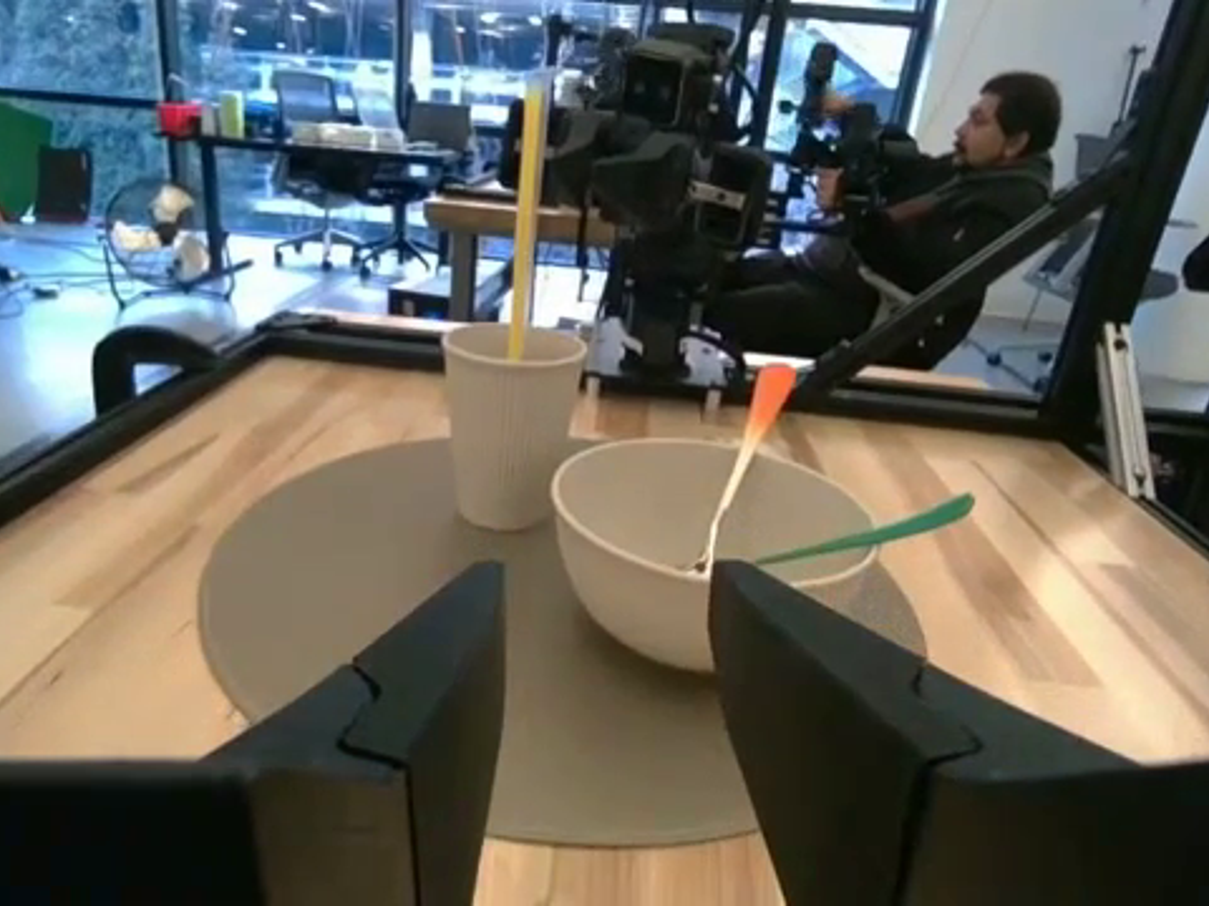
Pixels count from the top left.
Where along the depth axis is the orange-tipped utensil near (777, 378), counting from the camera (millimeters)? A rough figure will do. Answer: 460
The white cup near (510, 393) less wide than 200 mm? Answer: Yes.
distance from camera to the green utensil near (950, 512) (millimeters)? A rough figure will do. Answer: 337
